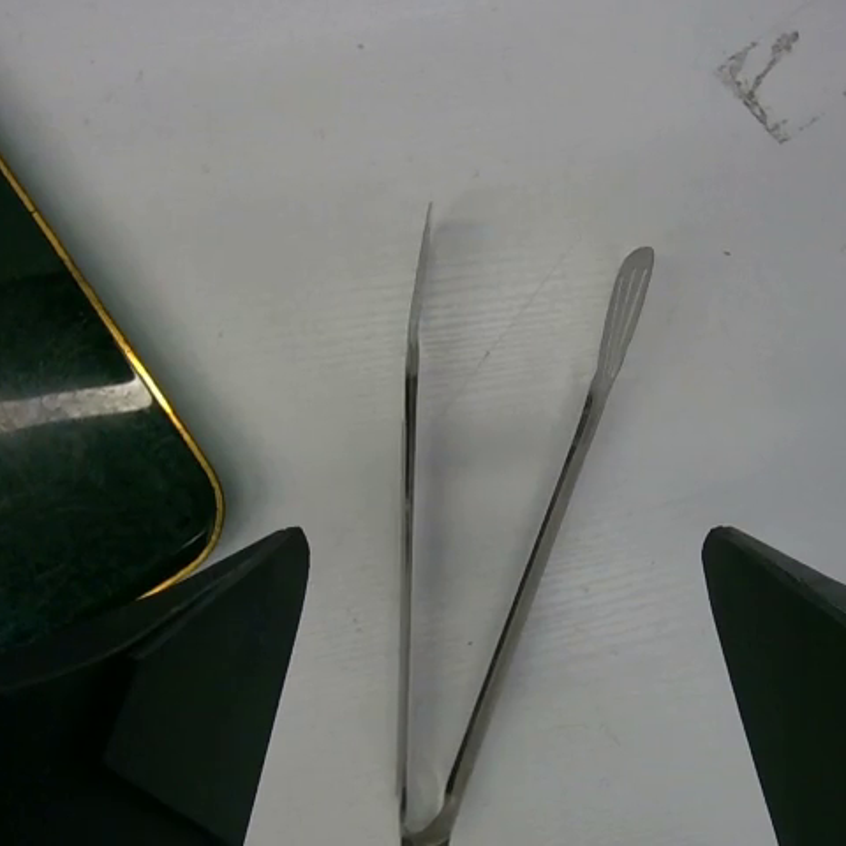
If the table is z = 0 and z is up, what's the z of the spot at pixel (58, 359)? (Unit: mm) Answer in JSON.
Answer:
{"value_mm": 0}
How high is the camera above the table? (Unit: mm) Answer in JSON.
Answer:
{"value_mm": 299}
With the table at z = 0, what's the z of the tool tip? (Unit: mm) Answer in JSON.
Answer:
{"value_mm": 151}
